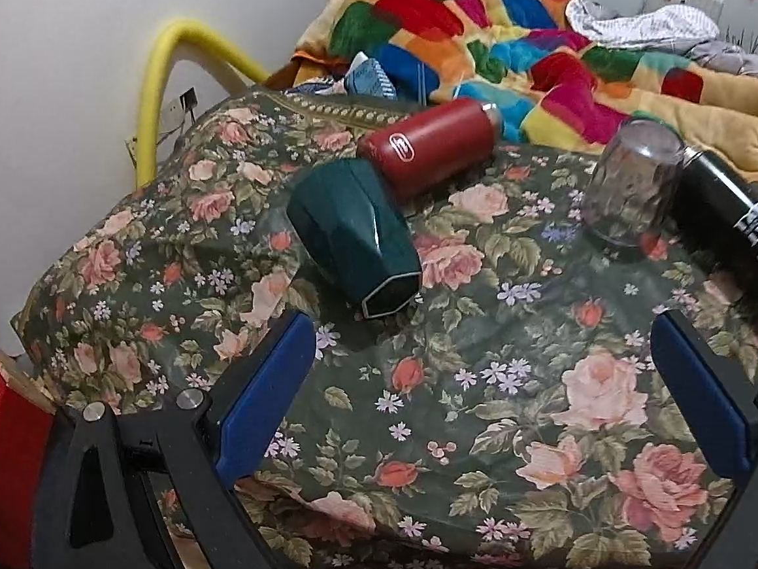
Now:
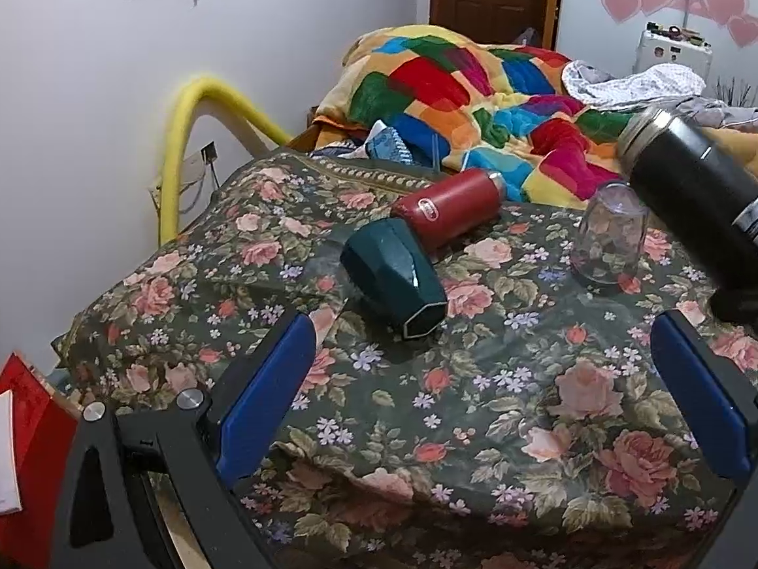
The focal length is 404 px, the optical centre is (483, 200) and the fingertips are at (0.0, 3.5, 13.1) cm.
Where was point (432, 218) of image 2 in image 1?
[407, 158]
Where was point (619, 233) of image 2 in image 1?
[644, 182]
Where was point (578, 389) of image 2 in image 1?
[591, 389]
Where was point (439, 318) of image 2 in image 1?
[411, 291]
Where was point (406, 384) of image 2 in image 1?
[368, 379]
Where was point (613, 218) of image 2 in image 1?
[638, 162]
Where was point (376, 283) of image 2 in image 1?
[328, 245]
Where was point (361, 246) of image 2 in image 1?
[310, 196]
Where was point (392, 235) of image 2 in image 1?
[351, 182]
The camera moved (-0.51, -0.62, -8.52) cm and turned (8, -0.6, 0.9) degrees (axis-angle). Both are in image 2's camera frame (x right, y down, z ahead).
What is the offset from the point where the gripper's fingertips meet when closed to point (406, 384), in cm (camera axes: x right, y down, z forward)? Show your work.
Match in image 1: (368, 379)
Lens distortion: large, but it mostly cancels out here
Corrected for the turn = (368, 379) rotated by (-8, 0.6, -0.9) degrees = (367, 453)
Parallax in y = 453 - 384 = 69 px
Pixels from centre = 453 - 200 = 253 px
Depth = (focal length * move down - pixels from centre * move ahead) / parallax = (404 * (-0.62) - 253 * (-8.52)) / 69 = (-250.48 - (-2155.56)) / 69 = 1905.08 / 69 = 27.6 cm
Right of the camera: about -5.7 cm
Down from the camera: about 13.8 cm
Offset = (right, down, depth) - fingertips = (-5.7, 13.8, 27.6) - (0.0, 3.5, 13.1) = (-5.7, 10.3, 14.5) cm
Between the fingers? no
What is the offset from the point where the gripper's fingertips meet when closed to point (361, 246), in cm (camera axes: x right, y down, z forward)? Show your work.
Match in image 1: (310, 196)
Lens distortion: too large to triangulate
Depth by eye: about 31.9 cm
Right of the camera: about -10.0 cm
Down from the camera: about 3.8 cm
Offset = (right, down, depth) - fingertips = (-10.0, 3.8, 31.9) - (0.0, 3.5, 13.1) = (-10.0, 0.3, 18.8) cm
Between the fingers? no
